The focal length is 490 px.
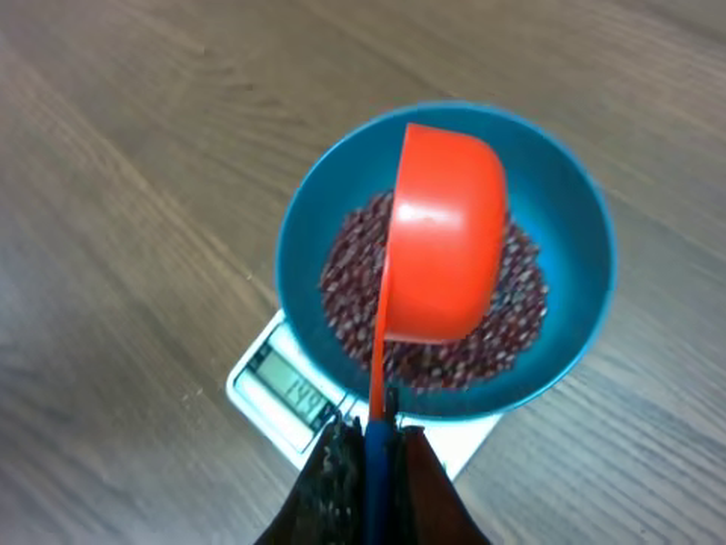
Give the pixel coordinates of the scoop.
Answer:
(442, 241)

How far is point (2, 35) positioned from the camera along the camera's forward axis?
520 millimetres

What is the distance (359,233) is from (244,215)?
0.430ft

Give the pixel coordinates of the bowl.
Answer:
(586,227)

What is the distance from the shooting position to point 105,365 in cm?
37.3

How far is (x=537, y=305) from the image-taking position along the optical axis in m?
0.277

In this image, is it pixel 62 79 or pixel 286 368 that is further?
pixel 62 79

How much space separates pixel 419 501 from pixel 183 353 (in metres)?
0.332

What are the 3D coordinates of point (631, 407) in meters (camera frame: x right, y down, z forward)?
(0.166, 0.083, 0.293)

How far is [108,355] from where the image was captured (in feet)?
1.232

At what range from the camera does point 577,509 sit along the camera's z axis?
0.281 meters

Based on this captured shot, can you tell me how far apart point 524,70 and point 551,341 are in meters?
0.239

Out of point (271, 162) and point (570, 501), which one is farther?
point (271, 162)

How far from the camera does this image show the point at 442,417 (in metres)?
0.225

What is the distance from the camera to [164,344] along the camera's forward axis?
369mm

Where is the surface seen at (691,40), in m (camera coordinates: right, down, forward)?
(0.257, -0.182, 0.366)

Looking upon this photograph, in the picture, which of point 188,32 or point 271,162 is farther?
point 188,32

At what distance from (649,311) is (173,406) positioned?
330 millimetres

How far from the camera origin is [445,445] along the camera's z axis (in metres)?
0.287
